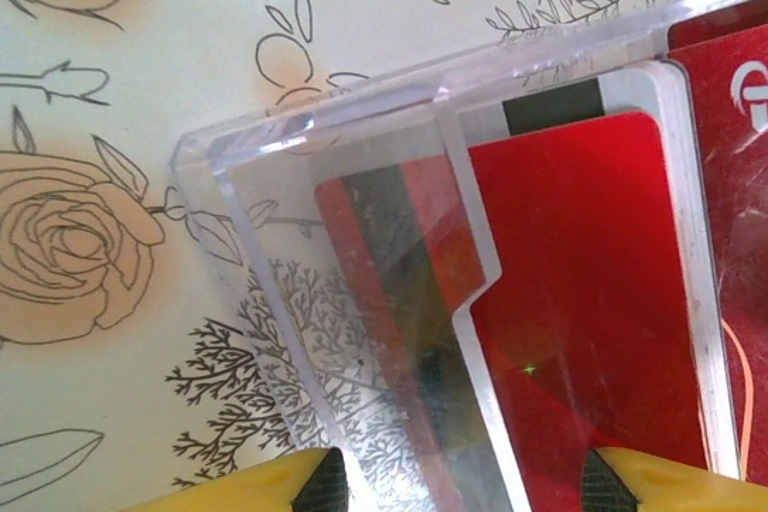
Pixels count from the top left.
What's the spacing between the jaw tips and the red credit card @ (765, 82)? 0.077 m in a straight line.
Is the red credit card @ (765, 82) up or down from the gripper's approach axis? Shift up.
